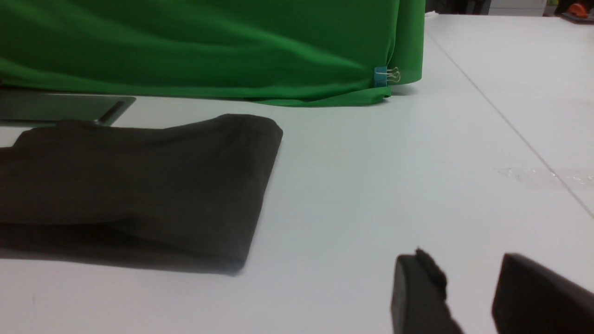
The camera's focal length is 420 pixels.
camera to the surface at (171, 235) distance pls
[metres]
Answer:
0.367 m
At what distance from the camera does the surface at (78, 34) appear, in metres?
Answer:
0.631 m
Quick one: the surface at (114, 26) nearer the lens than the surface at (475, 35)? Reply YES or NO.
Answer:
YES
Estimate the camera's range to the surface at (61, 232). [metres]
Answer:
0.369 m
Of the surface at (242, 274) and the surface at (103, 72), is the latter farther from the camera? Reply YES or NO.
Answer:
YES
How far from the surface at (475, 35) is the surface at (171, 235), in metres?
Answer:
0.928 m
